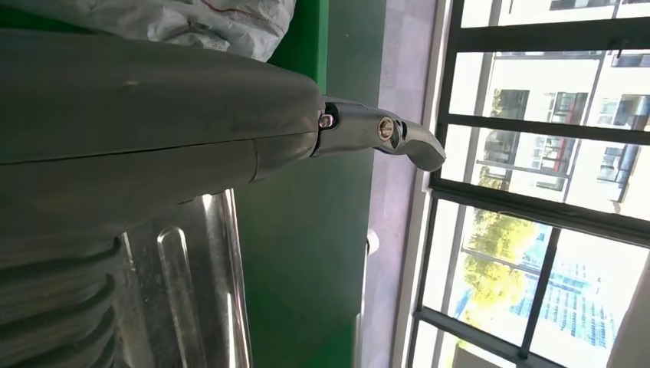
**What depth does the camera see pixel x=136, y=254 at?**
10.4 inches.

